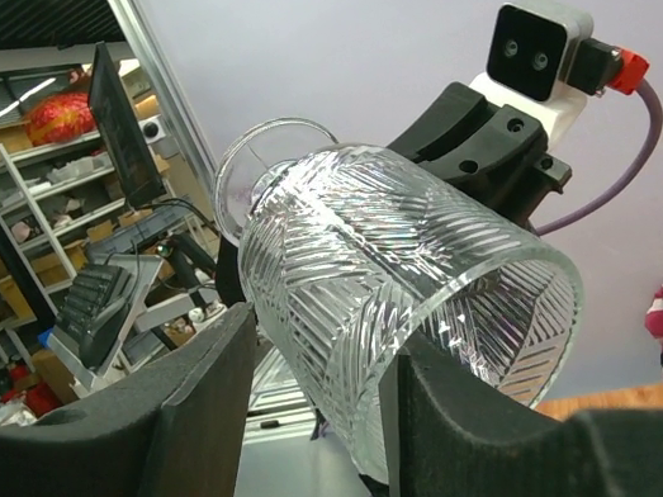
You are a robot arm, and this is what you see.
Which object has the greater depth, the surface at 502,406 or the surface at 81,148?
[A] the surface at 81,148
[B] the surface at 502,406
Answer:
[A]
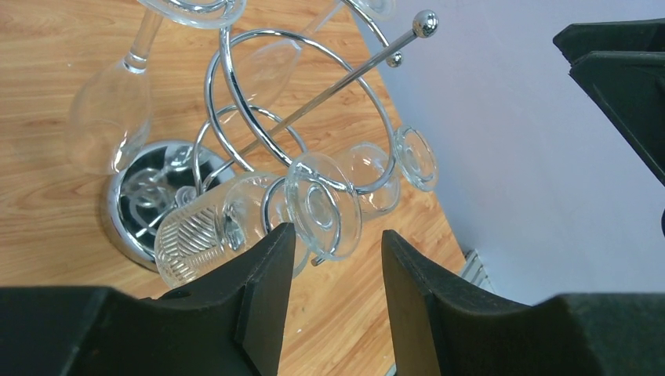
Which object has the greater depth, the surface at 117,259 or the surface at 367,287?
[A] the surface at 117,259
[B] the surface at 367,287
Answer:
[B]
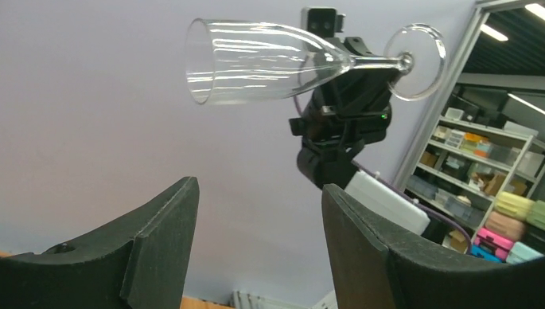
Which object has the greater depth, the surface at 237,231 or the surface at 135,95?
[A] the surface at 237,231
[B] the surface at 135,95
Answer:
[A]
